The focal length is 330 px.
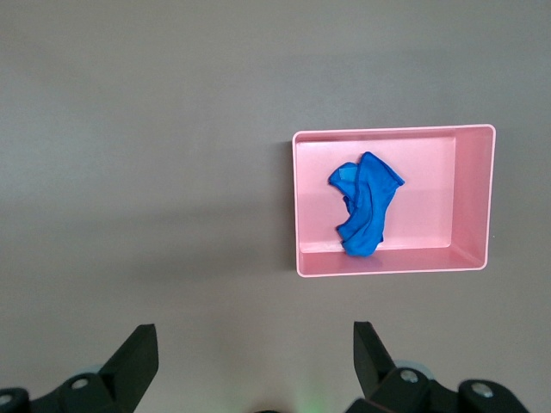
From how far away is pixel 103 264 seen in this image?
66.2cm

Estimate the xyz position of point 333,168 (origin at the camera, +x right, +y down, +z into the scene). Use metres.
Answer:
(0.105, -0.074, 0.626)

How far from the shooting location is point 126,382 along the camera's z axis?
12.0 centimetres

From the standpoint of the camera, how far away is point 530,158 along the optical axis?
62.0cm

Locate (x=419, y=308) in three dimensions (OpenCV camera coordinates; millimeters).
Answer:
(289, 205, 674)

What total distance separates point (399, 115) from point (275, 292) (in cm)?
41.2

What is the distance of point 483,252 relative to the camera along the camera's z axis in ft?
1.832

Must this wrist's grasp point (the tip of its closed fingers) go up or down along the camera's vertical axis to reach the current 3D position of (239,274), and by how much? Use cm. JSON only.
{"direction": "down", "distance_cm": 7.4}

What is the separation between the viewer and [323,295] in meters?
0.670

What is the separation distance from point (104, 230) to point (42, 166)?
166mm

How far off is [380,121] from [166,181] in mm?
415

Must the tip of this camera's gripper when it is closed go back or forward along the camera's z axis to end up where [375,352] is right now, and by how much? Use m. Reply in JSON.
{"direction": "back", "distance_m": 0.042}

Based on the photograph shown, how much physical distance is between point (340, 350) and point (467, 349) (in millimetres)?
266

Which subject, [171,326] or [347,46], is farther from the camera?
[171,326]

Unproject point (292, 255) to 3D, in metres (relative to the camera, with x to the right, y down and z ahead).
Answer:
(0.029, 0.093, 0.656)

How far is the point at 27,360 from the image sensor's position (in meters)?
0.699

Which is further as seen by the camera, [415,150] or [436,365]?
[436,365]

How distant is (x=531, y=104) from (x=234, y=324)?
705 millimetres

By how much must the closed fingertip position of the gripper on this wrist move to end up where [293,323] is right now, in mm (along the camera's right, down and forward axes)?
(43, 178, 517)

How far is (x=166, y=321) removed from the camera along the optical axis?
682 millimetres

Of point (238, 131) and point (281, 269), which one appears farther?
point (281, 269)

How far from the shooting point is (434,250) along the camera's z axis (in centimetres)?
63.6

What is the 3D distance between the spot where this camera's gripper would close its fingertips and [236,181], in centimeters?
48.6

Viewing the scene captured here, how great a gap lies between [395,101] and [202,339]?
603 millimetres

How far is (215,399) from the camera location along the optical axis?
2.337ft
